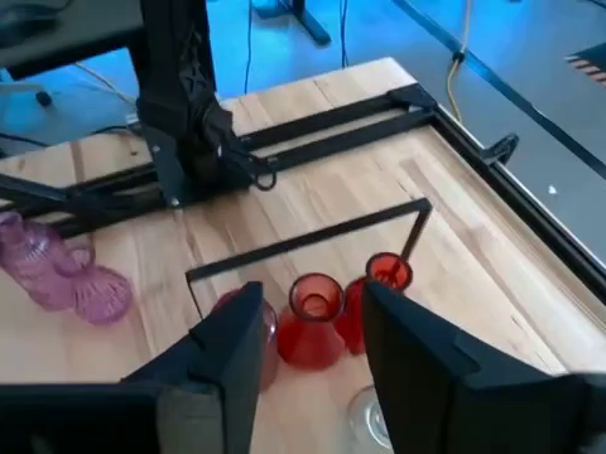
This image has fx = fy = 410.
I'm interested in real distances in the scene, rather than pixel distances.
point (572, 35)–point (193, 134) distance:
2823 mm.
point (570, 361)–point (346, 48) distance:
2256 mm.
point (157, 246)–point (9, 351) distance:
195 mm.
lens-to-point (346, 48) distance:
2378 mm.
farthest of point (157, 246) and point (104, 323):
Point (157, 246).
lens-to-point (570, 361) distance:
451 mm.
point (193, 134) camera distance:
476 mm.
